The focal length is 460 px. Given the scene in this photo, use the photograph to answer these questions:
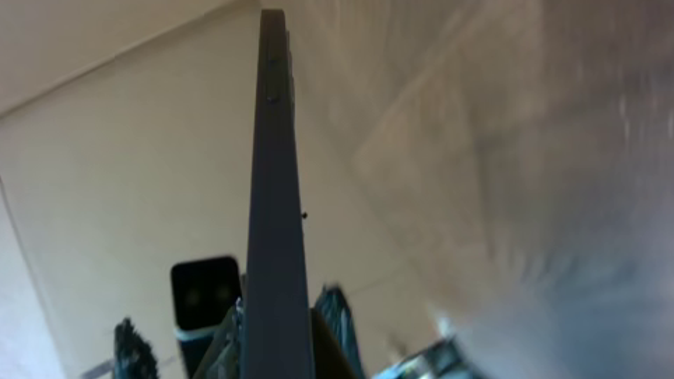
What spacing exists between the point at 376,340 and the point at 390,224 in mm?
221

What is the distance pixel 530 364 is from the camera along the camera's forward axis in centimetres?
52.1

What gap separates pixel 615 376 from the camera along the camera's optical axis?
0.343m

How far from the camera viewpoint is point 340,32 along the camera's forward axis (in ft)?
1.621

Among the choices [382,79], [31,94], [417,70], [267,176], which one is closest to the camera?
[267,176]

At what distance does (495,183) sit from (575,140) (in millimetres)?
113

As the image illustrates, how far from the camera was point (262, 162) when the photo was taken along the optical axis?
0.091 metres

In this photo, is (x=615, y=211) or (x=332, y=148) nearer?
(x=615, y=211)

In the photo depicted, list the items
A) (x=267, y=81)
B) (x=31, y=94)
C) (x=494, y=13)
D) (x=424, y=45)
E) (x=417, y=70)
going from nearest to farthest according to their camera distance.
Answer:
1. (x=267, y=81)
2. (x=494, y=13)
3. (x=424, y=45)
4. (x=417, y=70)
5. (x=31, y=94)

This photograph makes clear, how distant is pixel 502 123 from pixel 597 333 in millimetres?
163

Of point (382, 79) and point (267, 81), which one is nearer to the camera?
point (267, 81)

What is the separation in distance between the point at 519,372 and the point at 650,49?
50.6cm

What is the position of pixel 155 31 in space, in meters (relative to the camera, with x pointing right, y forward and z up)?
(-0.347, 0.822, 0.303)

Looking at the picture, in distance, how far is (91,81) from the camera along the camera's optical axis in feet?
2.877

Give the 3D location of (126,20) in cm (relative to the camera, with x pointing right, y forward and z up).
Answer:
(-36.6, 74.0, 29.5)

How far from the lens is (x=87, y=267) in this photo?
85.0 cm

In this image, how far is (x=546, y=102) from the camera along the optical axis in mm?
241

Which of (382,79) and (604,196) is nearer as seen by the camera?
(604,196)

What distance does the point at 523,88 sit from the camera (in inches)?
9.87

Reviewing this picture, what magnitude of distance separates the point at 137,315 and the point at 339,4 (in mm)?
703

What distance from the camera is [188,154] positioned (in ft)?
2.894

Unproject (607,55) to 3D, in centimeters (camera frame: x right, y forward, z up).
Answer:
(10.7, 18.8, 5.4)

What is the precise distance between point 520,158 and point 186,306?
222mm
